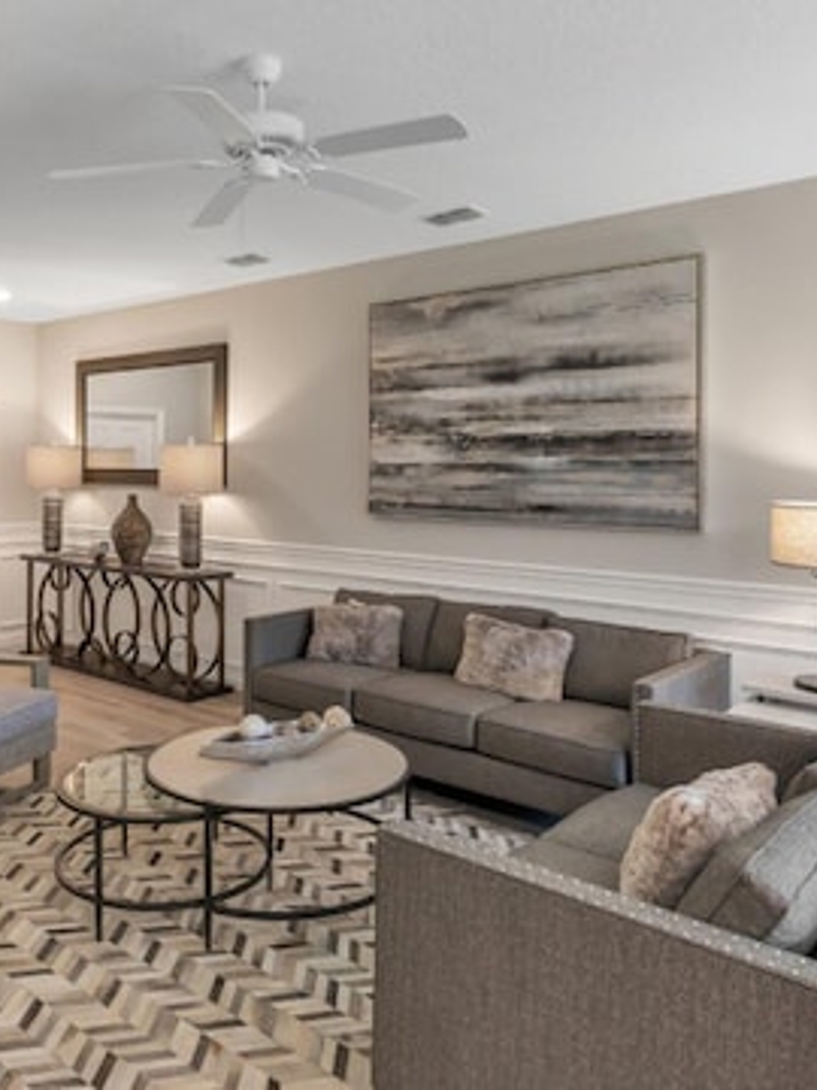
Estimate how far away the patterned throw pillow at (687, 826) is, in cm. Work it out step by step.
Endpoints: (623, 895), (759, 762)
Real size ≈ 37.6 cm
Apparent size = √((759 - 623)² + (895 - 762)²) = 190 px
Focal length ≈ 940 px
Depth = focal length · real size / apparent size = 940 · 37.6 / 190 = 186.0 cm
